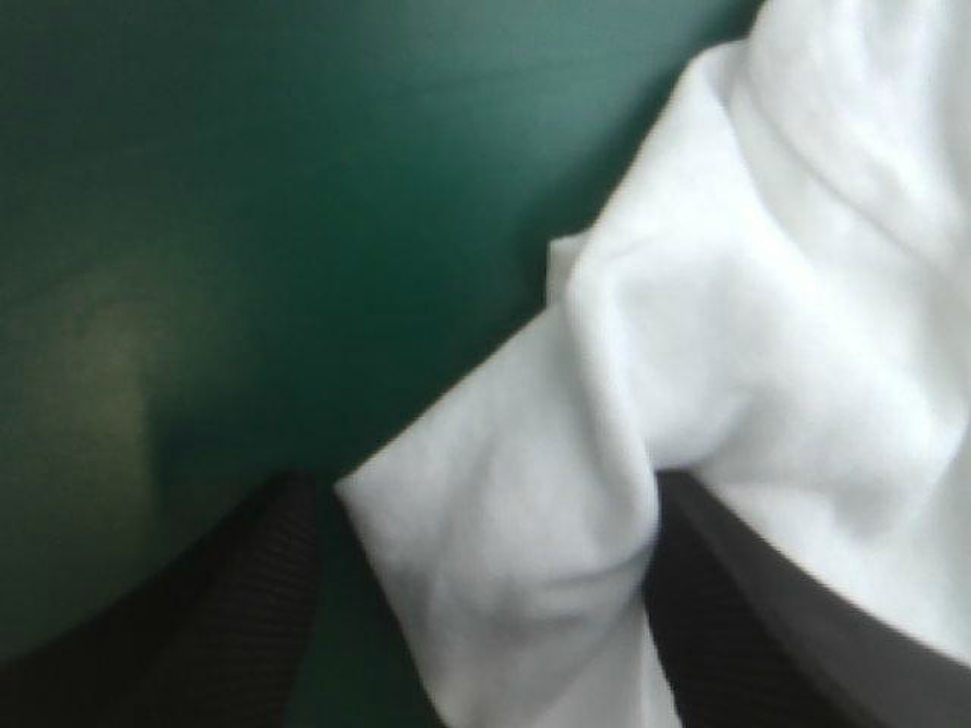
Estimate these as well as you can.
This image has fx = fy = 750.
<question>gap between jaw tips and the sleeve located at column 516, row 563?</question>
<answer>Approximately 1.2 cm.</answer>
